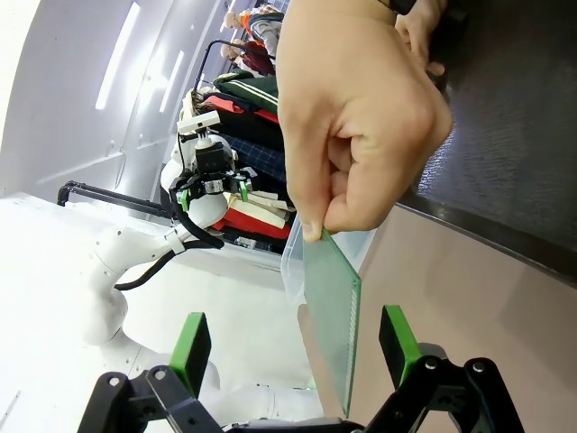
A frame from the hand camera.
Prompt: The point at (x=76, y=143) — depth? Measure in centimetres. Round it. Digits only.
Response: 245

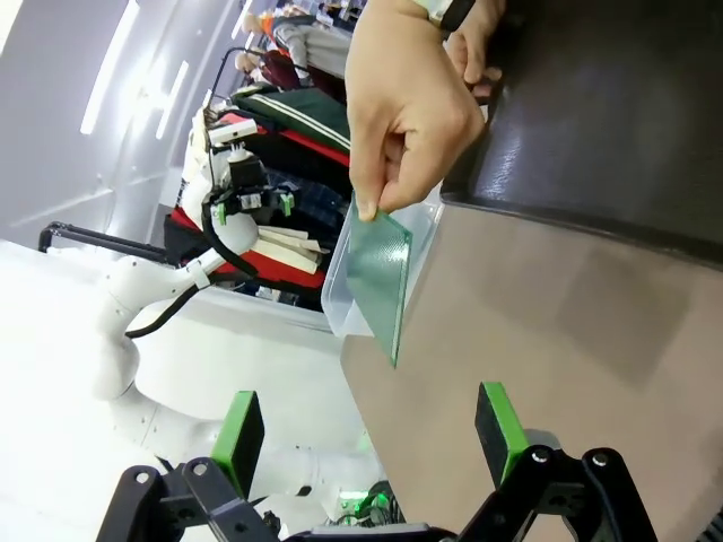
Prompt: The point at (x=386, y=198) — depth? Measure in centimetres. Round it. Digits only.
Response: 29

